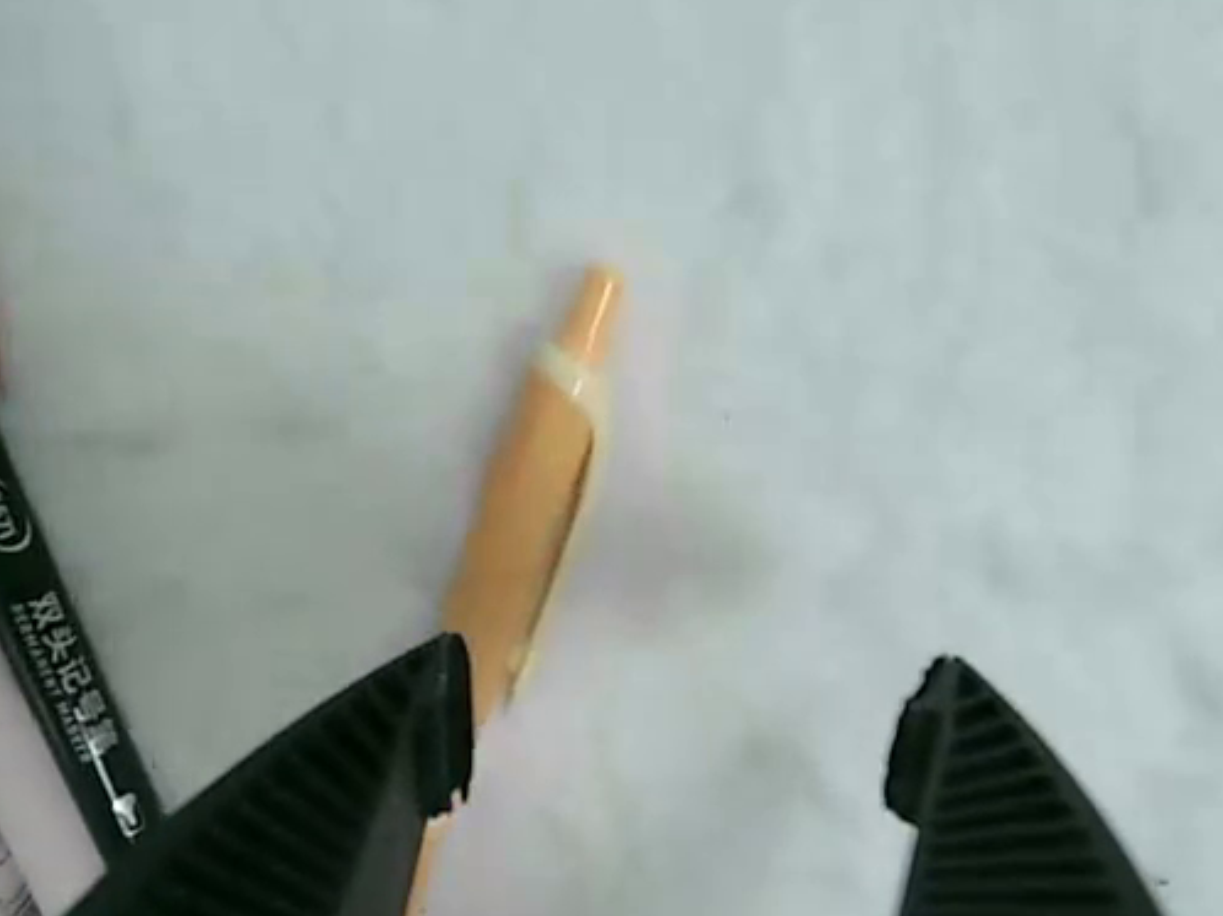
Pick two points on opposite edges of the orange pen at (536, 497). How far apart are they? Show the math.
Actual span ≈ 1.5 cm
Endpoints: (484, 480), (582, 512)
Span in the image = sqrt((582 - 484)^2 + (512 - 480)^2) = 103 px
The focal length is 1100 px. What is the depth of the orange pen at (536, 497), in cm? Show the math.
Distance = focal length * actual span / span in the image = 1100 * 1.5 / 103 = 16.0 cm
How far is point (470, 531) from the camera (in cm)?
16.2
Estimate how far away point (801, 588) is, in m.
0.159
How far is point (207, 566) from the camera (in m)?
0.166
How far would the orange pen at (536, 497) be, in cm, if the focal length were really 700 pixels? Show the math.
Distance = focal length * actual span / span in the image = 700 * 1.5 / 103 = 10.2 cm
